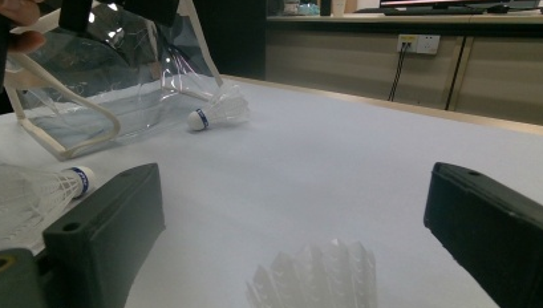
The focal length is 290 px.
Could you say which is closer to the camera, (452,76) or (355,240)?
(355,240)

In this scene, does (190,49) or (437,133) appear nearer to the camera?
(437,133)

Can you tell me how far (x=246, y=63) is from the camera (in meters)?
1.218

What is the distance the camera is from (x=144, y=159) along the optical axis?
1.031 ft

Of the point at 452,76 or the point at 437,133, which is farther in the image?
the point at 452,76

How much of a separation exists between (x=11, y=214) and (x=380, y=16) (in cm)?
164.0

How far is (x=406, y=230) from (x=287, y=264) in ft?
0.299

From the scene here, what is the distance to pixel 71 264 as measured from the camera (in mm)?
50

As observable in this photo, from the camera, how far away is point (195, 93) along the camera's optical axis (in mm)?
503

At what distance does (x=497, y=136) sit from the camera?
34.2 cm

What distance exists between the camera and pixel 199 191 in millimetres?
258

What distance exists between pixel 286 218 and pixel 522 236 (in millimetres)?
170

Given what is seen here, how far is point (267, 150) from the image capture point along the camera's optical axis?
327mm

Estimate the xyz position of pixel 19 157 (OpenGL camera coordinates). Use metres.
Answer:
(-0.293, -0.004, -0.329)

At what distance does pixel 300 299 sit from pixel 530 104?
1551 millimetres

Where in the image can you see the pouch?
(93, 81)

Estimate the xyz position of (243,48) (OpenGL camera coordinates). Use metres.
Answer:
(-0.115, 0.435, -1.188)

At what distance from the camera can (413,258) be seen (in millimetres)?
182
